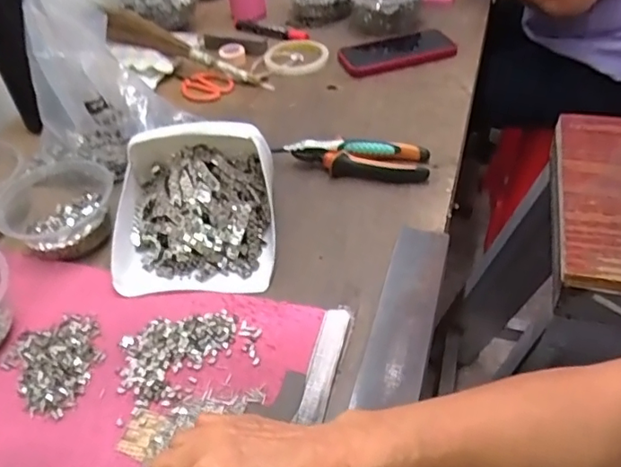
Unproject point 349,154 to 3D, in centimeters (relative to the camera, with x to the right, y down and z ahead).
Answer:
(4.3, -8.7, 61.6)

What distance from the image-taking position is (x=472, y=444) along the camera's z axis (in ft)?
1.081

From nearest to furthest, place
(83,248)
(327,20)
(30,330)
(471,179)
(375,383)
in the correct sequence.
(375,383) < (30,330) < (83,248) < (327,20) < (471,179)

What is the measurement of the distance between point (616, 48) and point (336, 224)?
2.578ft

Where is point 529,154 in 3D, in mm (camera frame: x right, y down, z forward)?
(551, -198, 1403)

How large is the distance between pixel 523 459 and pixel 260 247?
0.297 meters

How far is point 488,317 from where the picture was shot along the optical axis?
1.040 meters

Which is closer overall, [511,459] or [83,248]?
[511,459]

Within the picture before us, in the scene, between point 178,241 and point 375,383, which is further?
point 178,241

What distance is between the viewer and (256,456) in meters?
0.316

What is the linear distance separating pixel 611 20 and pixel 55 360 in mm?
1050

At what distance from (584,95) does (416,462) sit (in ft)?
3.340

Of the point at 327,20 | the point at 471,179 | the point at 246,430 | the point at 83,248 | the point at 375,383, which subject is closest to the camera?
the point at 246,430

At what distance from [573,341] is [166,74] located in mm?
650

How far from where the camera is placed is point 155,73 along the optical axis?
2.699ft

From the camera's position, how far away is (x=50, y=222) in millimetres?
589

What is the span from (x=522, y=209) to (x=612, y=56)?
16.89 inches

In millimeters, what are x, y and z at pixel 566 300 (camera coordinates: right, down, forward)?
(261, 68, 565)

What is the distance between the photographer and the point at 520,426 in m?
0.333

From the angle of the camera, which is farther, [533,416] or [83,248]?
[83,248]

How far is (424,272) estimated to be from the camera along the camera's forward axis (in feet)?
1.645

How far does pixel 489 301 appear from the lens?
39.29 inches

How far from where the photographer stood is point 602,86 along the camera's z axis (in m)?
1.089
